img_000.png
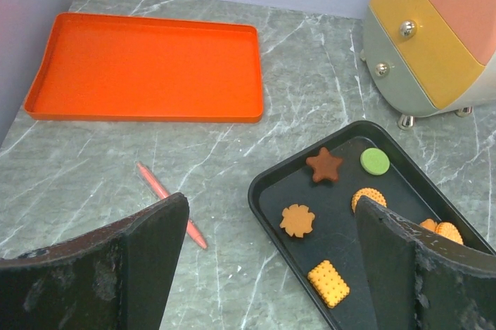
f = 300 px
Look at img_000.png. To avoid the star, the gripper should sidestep left.
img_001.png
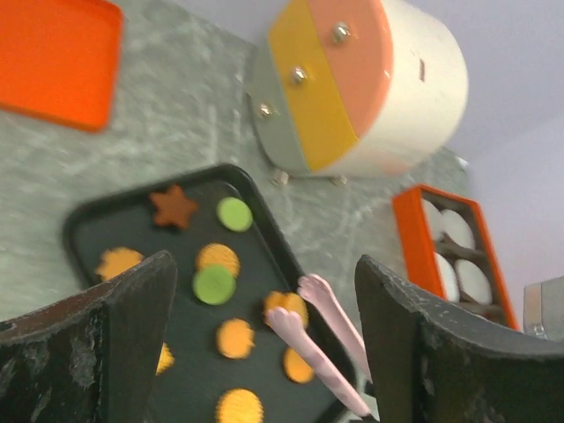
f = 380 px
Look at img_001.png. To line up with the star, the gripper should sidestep left.
